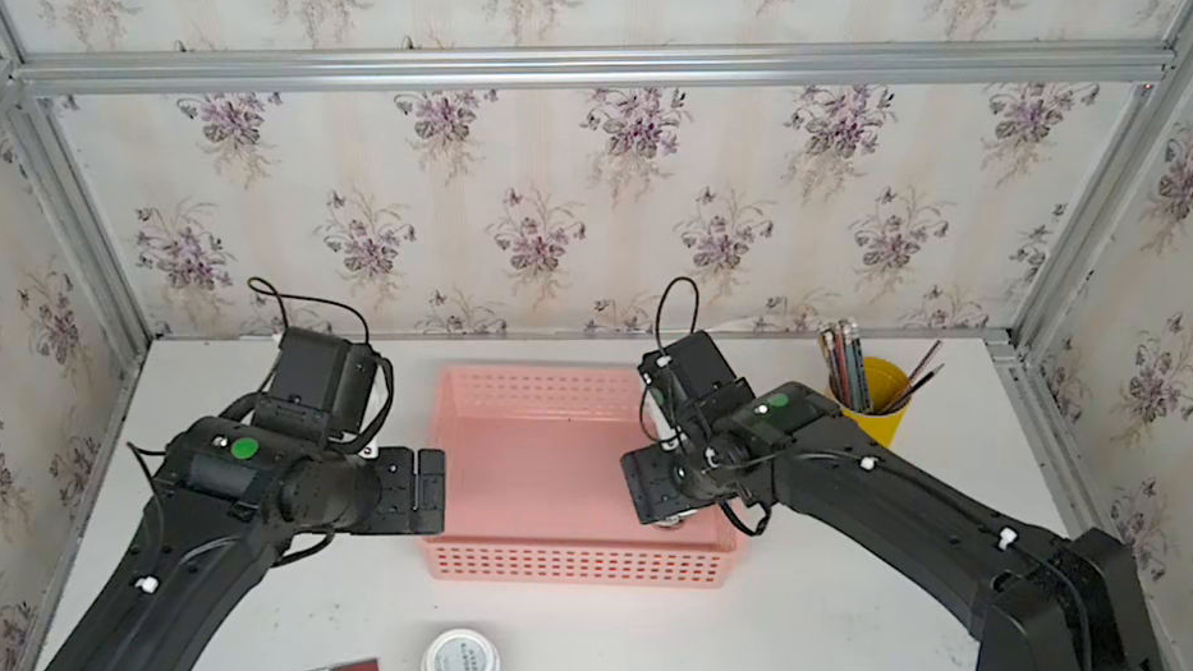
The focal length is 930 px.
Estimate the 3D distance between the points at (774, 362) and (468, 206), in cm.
45.7
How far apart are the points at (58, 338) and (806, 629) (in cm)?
89.9
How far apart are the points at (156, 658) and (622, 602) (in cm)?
58.6
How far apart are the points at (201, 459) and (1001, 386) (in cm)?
101.7
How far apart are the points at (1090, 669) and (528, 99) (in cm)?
77.7
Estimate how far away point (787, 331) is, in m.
1.268
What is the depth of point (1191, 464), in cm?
99.7
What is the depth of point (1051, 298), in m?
1.212
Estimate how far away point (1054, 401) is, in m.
1.231
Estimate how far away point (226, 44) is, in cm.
96.7
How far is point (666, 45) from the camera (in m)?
0.980
